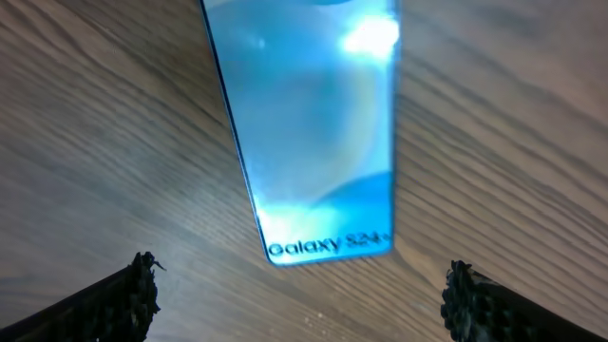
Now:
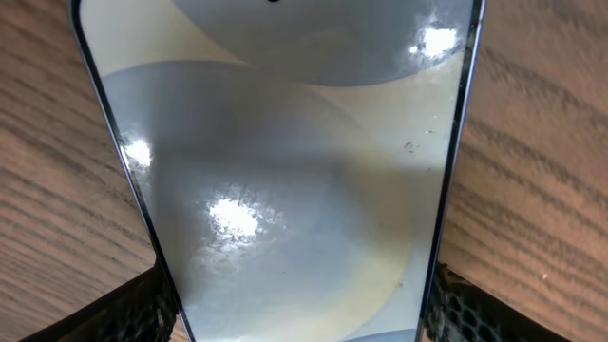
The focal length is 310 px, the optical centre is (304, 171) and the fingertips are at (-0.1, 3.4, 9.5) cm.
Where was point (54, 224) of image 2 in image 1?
[143, 114]
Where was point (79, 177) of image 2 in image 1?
[162, 82]
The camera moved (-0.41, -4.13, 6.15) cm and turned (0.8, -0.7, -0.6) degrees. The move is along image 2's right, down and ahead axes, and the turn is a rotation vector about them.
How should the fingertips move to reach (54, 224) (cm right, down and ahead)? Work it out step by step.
In image 1: (143, 114)
Lens distortion: small
Without the rotation = (143, 114) rotated by (-0.8, 0.7, 0.6) degrees = (149, 117)
Disparity in y = 117 - 224 = -107 px
Pixels from centre = 117 - 171 = -54 px
Depth = (focal length × move down - pixels from centre × move ahead) / disparity = (310 × (-4.13) - (-54) × 6.15) / (-107) = (-1280.3 - (-332.1)) / (-107) = -948.2 / (-107) = 8.9 cm
Right of the camera ≈ -7.3 cm
Down from the camera ≈ 1.5 cm
Offset = (right, down, depth) - fingertips = (-7.3, 1.5, 8.9) - (-0.1, 3.4, 9.5) = (-7.2, -1.9, -0.6) cm
If I closed now, would that point be between the fingertips? no
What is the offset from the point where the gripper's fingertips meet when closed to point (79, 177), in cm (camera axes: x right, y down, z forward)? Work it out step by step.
In image 1: (162, 82)
Lens distortion: small
Without the rotation = (162, 82) rotated by (-0.8, 0.7, 0.6) degrees = (168, 86)
Disparity in y = 86 - 177 = -91 px
Pixels from centre = 86 - 171 = -85 px
Depth = (focal length × move down - pixels from centre × move ahead) / disparity = (310 × (-4.13) - (-85) × 6.15) / (-91) = (-1280.3 - (-522.75)) / (-91) = -757.55 / (-91) = 8.3 cm
Right of the camera = (x - centre x) × depth / focal length = (79 - 304) × 8.3 / 310 = -6.0 cm
Down from the camera = (y - centre y) × depth / focal length = (177 - 171) × 8.3 / 310 = 0.2 cm
Offset = (right, down, depth) - fingertips = (-6.0, 0.2, 8.3) - (-0.1, 3.4, 9.5) = (-5.9, -3.2, -1.2) cm
If I closed now, would that point be between the fingertips? no
